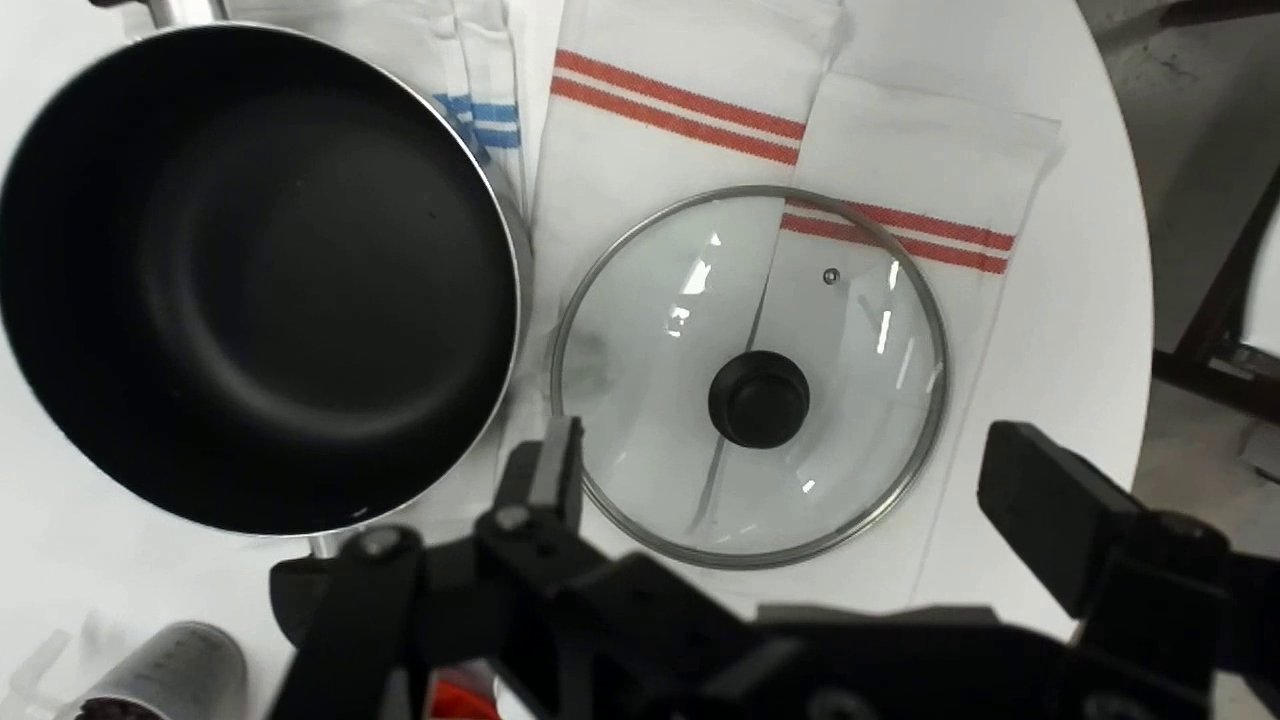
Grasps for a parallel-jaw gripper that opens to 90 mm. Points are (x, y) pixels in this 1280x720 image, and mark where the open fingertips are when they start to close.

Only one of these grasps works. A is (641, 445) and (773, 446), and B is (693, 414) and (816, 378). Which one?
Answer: B

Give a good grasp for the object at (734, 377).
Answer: [[695, 424], [811, 358]]

